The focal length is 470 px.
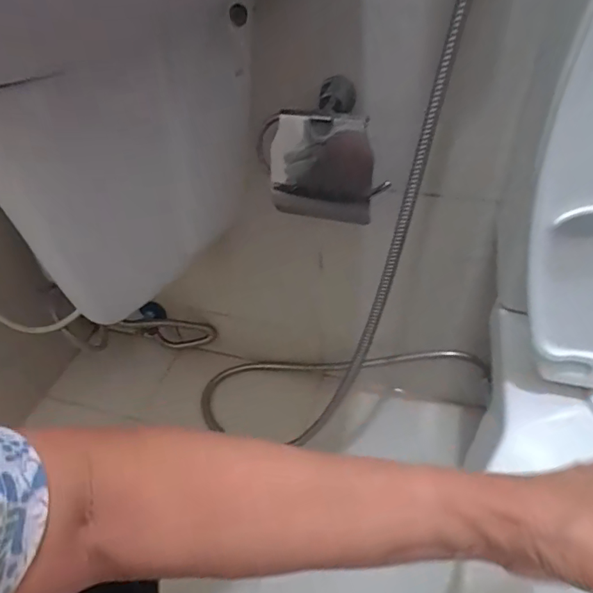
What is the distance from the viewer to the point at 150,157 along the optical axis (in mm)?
446

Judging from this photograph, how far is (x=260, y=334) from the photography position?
898 millimetres

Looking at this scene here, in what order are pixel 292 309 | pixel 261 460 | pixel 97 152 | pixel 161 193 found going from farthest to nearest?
pixel 292 309
pixel 161 193
pixel 97 152
pixel 261 460

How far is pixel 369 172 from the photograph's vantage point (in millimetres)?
496

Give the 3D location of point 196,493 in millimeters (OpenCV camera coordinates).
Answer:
(-51, 100, 240)

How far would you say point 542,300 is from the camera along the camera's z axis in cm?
34.4

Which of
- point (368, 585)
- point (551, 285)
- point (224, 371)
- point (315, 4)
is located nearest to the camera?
point (551, 285)

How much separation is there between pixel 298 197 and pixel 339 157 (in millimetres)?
70

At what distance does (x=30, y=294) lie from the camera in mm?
727

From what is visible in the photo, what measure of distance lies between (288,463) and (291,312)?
60.3cm

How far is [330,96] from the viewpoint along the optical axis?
1.661ft

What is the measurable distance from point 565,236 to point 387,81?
291mm

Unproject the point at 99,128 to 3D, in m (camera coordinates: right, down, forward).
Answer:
(-0.159, -0.136, 0.383)

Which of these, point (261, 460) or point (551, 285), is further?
point (551, 285)

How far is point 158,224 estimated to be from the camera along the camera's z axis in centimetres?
59.4

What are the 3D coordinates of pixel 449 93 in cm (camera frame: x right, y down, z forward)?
(14.4, -19.1, 44.7)

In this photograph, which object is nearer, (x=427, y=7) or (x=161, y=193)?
(x=427, y=7)

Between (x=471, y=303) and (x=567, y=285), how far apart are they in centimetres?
33.4

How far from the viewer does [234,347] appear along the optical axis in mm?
932

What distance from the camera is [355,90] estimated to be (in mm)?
512

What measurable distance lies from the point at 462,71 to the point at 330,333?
1.732ft

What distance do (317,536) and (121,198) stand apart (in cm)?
41.9

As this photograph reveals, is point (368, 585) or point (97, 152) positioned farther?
point (368, 585)
